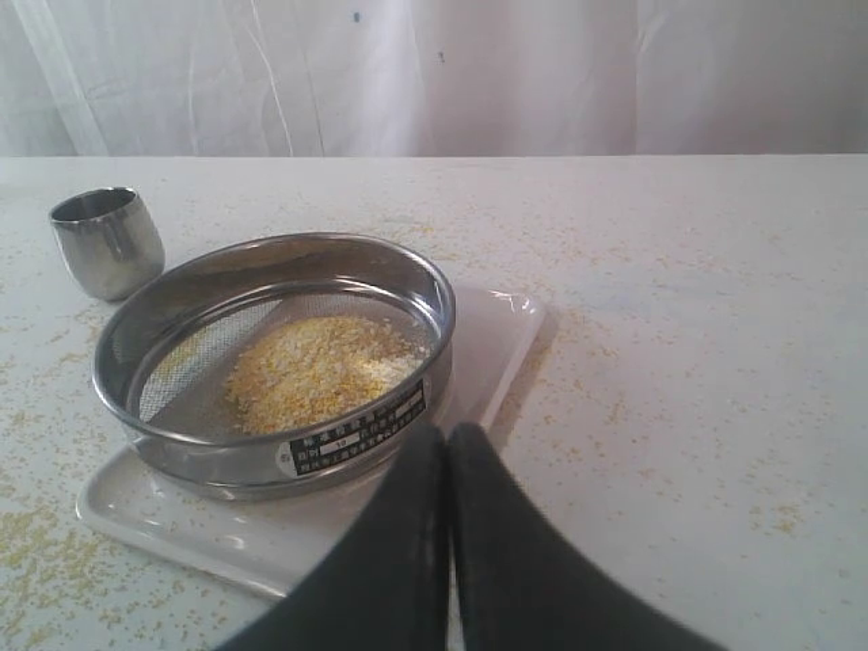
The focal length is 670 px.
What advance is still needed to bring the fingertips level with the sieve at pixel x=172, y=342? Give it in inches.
11.9 in.
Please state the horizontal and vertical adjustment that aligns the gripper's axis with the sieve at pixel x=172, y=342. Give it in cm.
Left by 16.7 cm / down by 10.6 cm.
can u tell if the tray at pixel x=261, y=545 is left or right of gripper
Left.
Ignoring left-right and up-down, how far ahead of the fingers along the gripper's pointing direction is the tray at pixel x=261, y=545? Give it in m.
0.159 m.
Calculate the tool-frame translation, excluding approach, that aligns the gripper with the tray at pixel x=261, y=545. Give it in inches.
Left by 3.2 in / down by 5.9 in.
